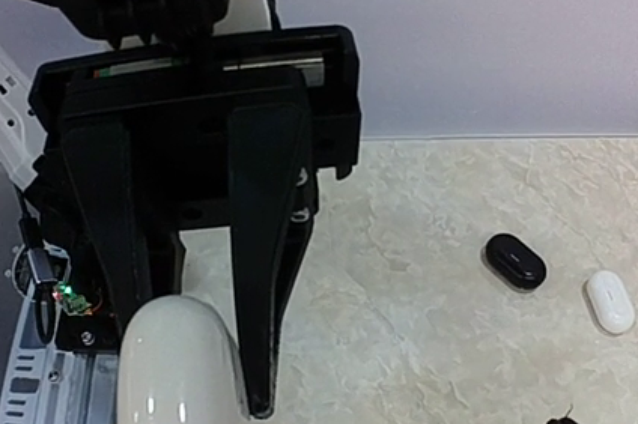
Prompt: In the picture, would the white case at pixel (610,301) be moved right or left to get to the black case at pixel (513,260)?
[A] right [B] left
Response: [B] left

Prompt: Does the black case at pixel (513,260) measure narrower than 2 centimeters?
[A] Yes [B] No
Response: [B] No

